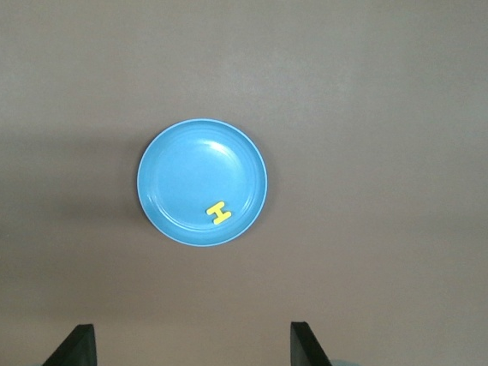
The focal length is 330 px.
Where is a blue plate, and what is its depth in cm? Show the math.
Position in the image: (201, 171)
Endpoints: (137, 182), (266, 182)
Apparent size = 266 - 137 = 129 px
True size ≈ 19.7 cm
Distance from the camera = focal length * true size / apparent size = 330 * 19.7 / 129 = 50.4 cm
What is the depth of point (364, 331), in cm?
61.3
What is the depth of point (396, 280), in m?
0.587
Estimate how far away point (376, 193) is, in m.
0.543
